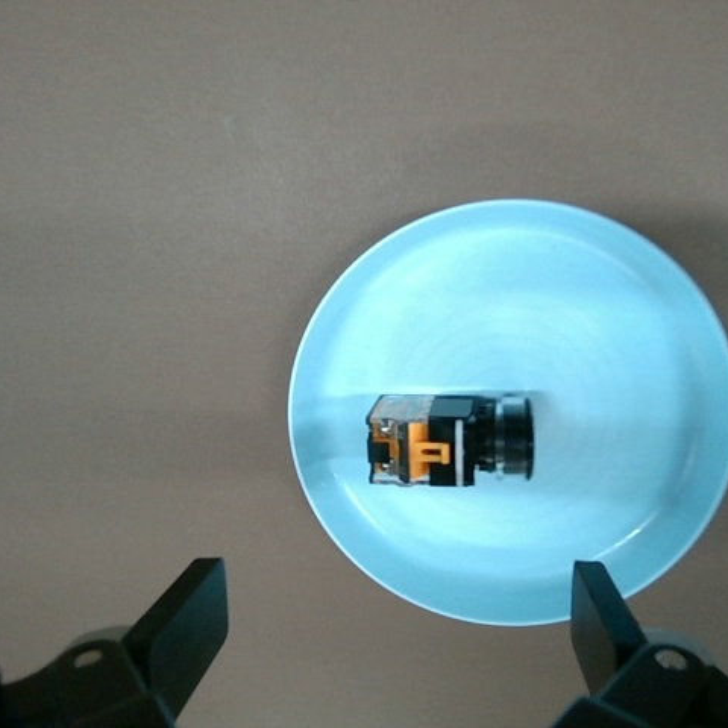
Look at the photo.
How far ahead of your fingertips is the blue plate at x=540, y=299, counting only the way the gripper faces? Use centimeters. 8.8 centimetres
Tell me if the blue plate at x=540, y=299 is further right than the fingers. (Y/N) Y
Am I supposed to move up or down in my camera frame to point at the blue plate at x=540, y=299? up
